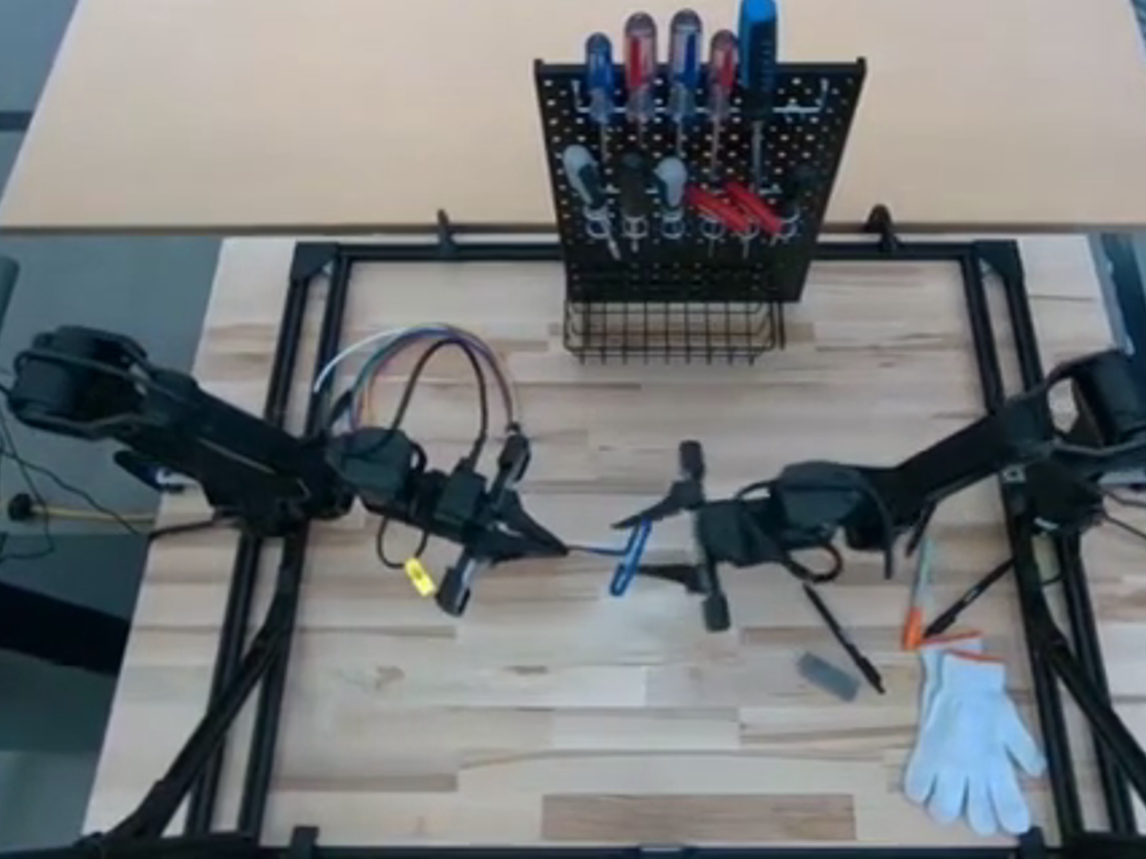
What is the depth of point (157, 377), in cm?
71.2
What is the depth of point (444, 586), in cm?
78.6
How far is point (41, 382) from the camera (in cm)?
67.5
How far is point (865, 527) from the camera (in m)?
0.81
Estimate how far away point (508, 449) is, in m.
0.85
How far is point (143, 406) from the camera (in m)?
0.70
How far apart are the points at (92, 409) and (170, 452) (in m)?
0.10
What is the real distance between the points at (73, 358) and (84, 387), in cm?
2.5
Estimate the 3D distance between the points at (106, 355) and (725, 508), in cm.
54.4
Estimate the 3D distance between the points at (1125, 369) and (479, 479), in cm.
55.4
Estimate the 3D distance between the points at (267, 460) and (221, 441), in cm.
4.9
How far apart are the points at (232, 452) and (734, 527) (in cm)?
44.9
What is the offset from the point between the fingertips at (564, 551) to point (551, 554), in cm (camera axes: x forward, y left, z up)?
-0.3, 1.3, -0.2
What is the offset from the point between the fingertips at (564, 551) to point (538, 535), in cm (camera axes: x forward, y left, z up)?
-0.4, 2.6, 1.6
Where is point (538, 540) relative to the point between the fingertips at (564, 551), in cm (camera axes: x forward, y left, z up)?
1.2, 2.8, 0.8
